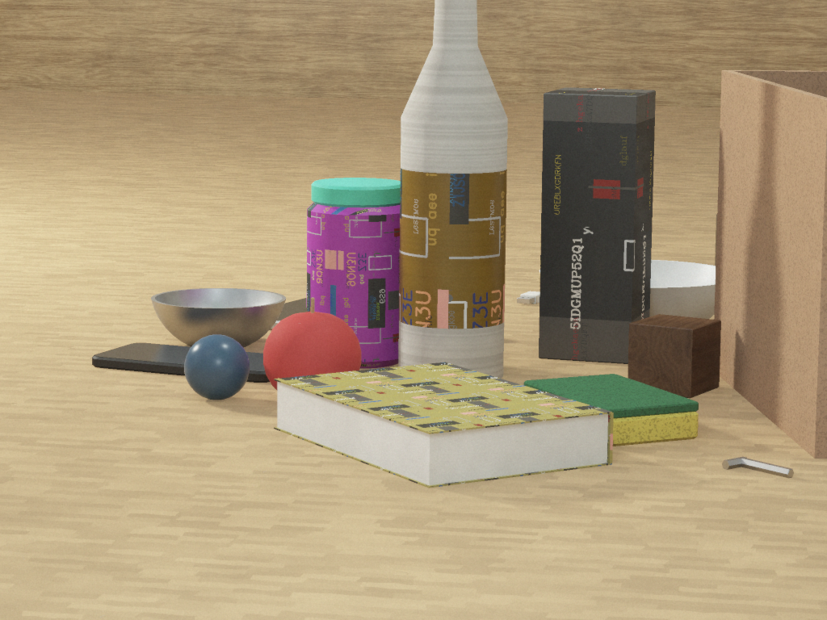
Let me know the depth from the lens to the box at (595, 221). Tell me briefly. 1.83 m, roughly.
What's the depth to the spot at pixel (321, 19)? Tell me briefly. Close to 4.50 m.
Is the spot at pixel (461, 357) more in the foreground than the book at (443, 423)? no
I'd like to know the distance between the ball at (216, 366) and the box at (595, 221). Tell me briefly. Close to 0.33 m.
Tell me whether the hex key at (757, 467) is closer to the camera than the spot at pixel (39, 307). yes
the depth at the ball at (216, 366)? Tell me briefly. Somewhere near 1.66 m.
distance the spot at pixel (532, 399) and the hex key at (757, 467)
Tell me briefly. It comes to 0.15 m.
